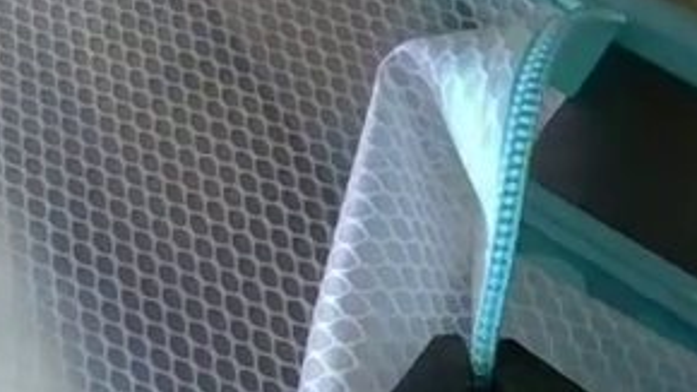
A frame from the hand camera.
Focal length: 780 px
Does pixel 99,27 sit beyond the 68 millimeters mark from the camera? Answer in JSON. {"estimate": true}
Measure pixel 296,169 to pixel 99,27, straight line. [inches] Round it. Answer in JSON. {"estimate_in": 2}
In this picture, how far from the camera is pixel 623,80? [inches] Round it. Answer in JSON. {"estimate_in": 7}
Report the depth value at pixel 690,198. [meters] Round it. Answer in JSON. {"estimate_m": 0.16}
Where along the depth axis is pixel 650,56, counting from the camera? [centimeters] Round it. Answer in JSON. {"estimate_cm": 17}
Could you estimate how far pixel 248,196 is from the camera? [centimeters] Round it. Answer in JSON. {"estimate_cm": 16}
